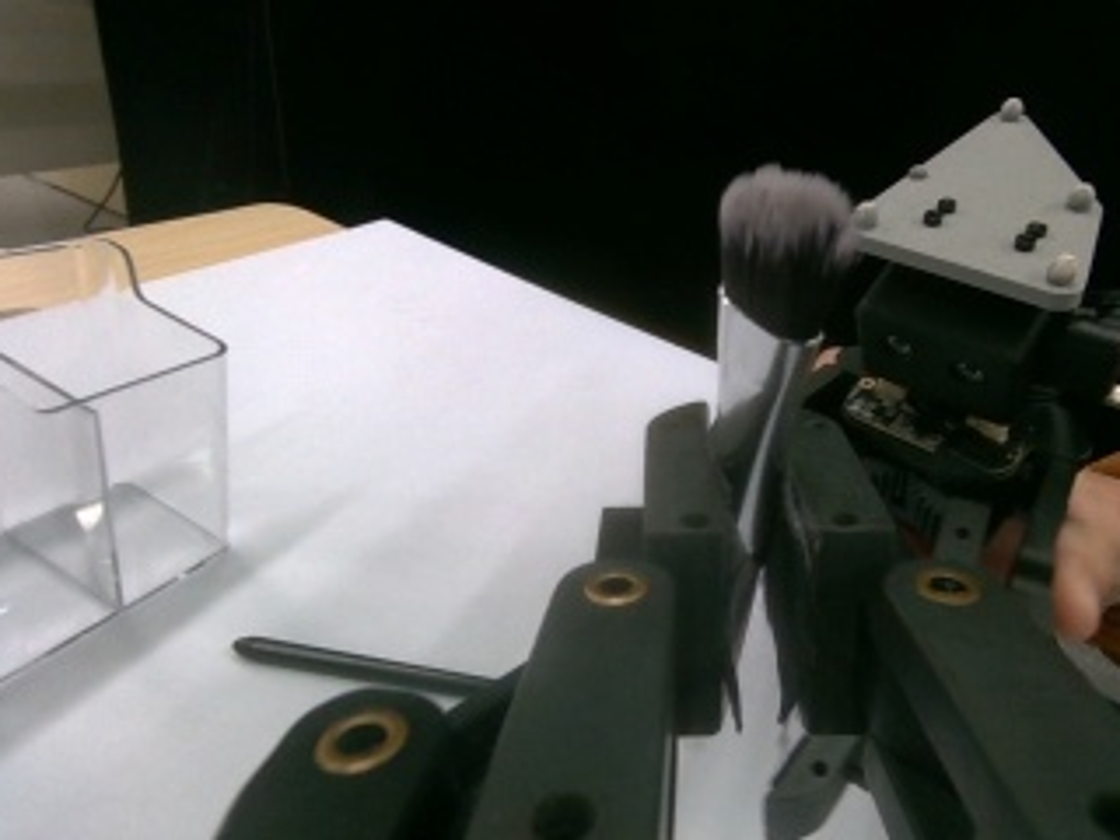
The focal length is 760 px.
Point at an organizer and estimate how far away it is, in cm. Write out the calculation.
Pixel: (85, 523)
Edges: (75, 243), (75, 638)
Span in the image = 638 − 243 = 395 px
True span ≈ 12.2 cm
Distance from the camera = focal length × true span ÷ span in the image = 760 × 12.2 ÷ 395 = 23.5 cm
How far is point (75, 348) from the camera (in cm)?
24.4
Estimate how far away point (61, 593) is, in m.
0.22
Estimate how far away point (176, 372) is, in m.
0.22
